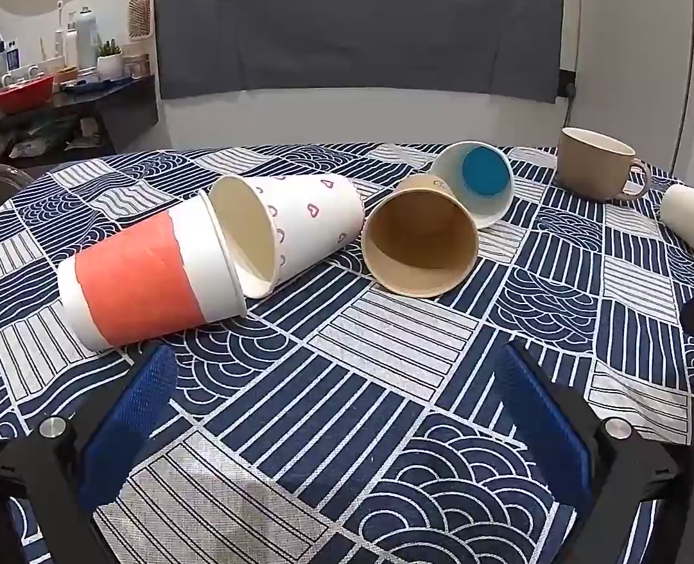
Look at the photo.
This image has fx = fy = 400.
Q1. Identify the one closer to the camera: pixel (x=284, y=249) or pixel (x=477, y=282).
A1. The nearer to the camera, of pixel (x=284, y=249) and pixel (x=477, y=282), is pixel (x=284, y=249).

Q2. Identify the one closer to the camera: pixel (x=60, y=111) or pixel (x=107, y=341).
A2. The nearer to the camera, of pixel (x=60, y=111) and pixel (x=107, y=341), is pixel (x=107, y=341).

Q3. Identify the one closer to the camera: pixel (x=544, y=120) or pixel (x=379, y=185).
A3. The nearer to the camera, of pixel (x=544, y=120) and pixel (x=379, y=185), is pixel (x=379, y=185).

